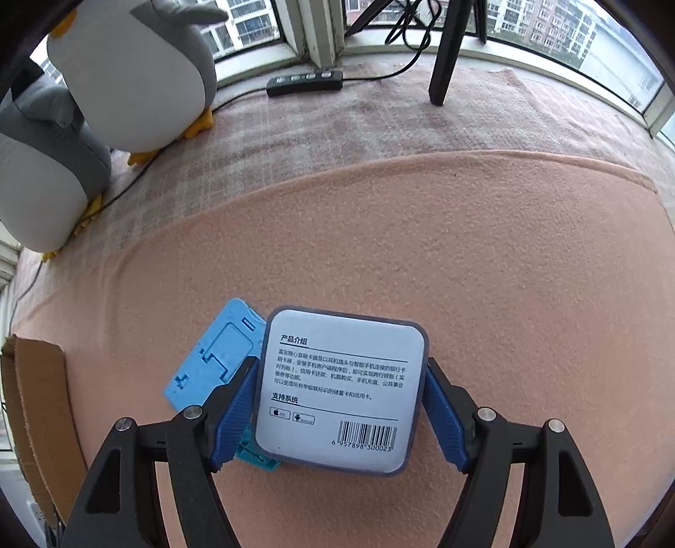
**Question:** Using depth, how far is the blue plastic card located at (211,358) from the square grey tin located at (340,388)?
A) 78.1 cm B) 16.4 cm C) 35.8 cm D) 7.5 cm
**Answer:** D

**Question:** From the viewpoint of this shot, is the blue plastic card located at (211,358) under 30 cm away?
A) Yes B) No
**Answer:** A

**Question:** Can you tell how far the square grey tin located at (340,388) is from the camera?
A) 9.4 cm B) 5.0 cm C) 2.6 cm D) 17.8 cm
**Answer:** A

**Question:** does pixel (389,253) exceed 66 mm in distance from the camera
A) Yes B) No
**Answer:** A

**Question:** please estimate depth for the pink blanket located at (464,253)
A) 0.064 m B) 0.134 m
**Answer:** B

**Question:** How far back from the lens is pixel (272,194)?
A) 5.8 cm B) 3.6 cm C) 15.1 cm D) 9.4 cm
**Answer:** C

